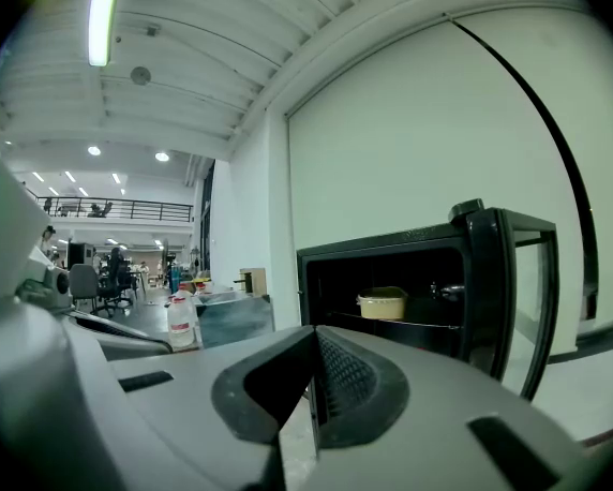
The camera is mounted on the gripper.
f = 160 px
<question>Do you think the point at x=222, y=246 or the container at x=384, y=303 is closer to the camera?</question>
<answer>container at x=384, y=303</answer>
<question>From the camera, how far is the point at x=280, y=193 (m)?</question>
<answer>1.31</answer>
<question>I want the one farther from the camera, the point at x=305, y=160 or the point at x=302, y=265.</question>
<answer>point at x=305, y=160</answer>
